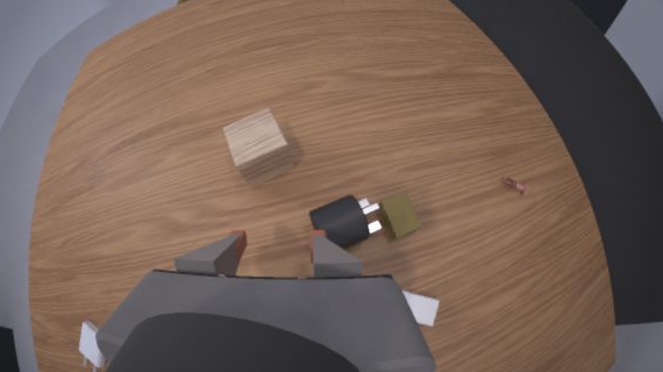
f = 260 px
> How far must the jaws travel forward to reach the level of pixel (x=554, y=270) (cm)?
1.0 cm
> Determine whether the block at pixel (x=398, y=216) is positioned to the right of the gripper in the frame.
yes
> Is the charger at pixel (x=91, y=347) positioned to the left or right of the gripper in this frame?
left
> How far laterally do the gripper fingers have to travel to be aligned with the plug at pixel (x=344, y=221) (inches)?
right 1.8 in
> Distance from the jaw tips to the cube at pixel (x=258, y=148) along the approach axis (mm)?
62 mm
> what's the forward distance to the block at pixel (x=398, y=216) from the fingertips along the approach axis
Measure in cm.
4.6 cm
